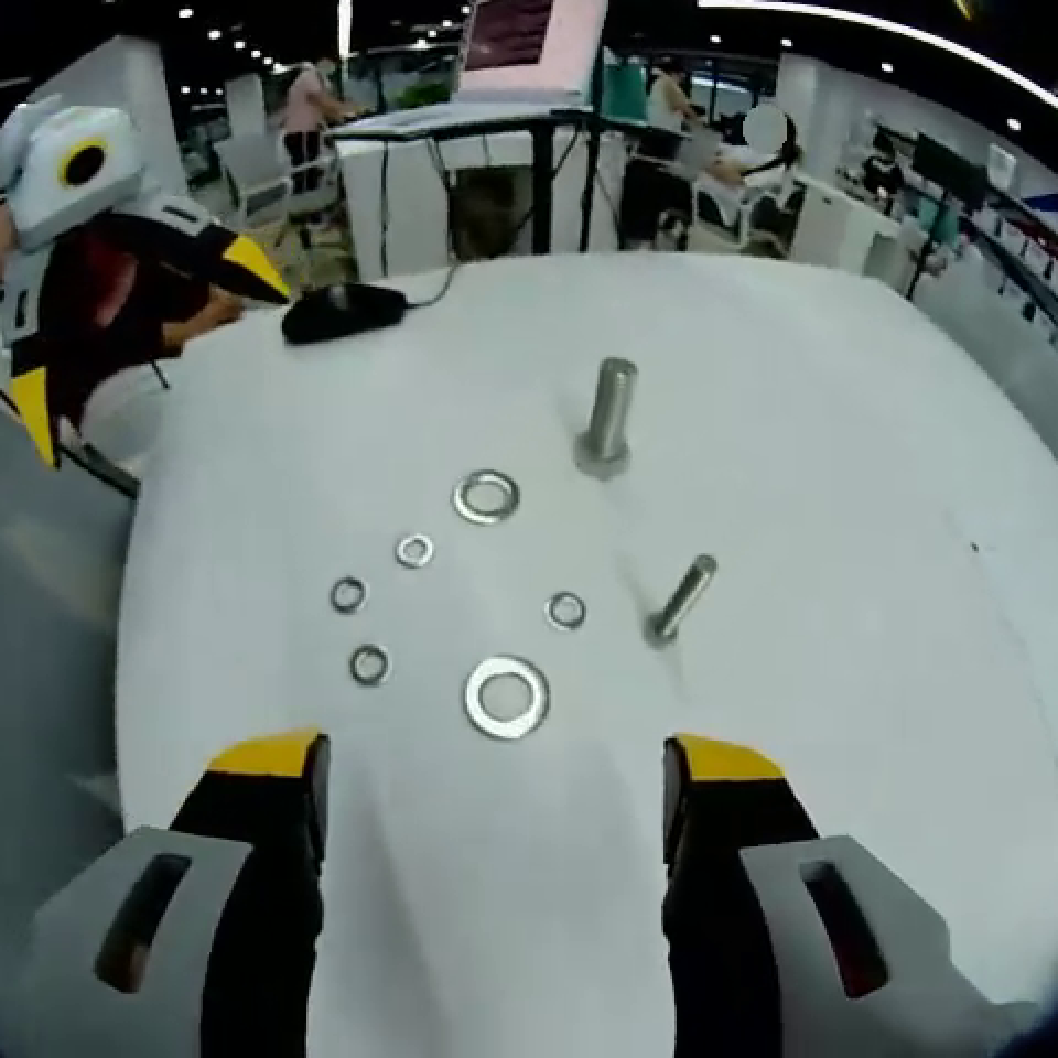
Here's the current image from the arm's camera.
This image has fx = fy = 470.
How much is the width of the large washer? Reply in plain English.
Answer:
To grasp the large washer, the gripper must open about 34 millimeters.
